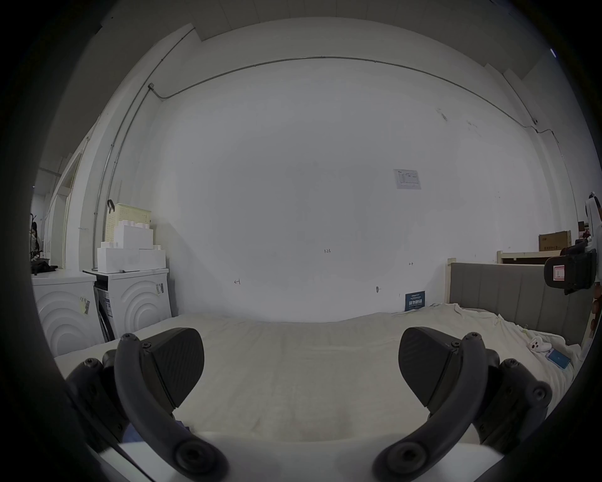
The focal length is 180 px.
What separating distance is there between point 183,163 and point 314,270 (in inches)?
59.28

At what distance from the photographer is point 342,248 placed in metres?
1.160

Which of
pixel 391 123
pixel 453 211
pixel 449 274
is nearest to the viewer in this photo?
pixel 449 274

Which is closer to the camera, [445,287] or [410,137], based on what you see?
[445,287]

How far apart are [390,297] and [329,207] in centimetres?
76.1

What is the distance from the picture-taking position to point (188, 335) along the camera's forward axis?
0.225 feet

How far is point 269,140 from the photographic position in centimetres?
125.7

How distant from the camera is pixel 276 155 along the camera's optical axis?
1.243m

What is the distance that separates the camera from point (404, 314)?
0.977m

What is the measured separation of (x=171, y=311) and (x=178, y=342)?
1.702m

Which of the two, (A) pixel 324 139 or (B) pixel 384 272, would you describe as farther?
(A) pixel 324 139

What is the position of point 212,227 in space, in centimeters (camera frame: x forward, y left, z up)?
(124.4, 67.9, 10.5)

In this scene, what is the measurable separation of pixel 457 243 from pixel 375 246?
2.518 feet

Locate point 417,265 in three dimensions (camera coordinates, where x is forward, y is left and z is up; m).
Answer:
(1.108, -0.841, -0.171)

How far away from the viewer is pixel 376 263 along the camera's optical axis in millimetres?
1134

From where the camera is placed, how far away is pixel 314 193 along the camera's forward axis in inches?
47.27

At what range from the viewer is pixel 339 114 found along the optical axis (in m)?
1.232

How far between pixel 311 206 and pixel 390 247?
617 millimetres

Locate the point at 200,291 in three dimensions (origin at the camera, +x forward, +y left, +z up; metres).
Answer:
(1.215, 0.791, -0.393)

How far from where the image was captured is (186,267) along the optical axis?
1.242 meters

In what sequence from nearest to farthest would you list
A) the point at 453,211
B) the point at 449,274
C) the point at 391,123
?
the point at 449,274 → the point at 453,211 → the point at 391,123

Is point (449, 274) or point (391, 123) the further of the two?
point (391, 123)

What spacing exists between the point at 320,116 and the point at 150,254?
1.723m
